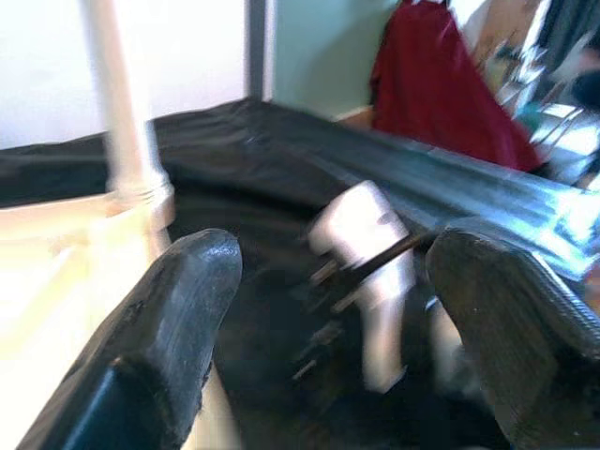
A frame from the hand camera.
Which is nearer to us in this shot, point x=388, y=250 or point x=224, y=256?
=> Point x=224, y=256.
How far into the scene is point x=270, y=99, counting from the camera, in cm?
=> Around 91 cm.
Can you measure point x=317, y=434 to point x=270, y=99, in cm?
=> Around 81 cm.
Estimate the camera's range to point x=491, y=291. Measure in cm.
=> Around 8 cm.
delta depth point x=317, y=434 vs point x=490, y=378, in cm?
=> Around 15 cm.
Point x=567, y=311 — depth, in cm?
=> Around 6 cm.
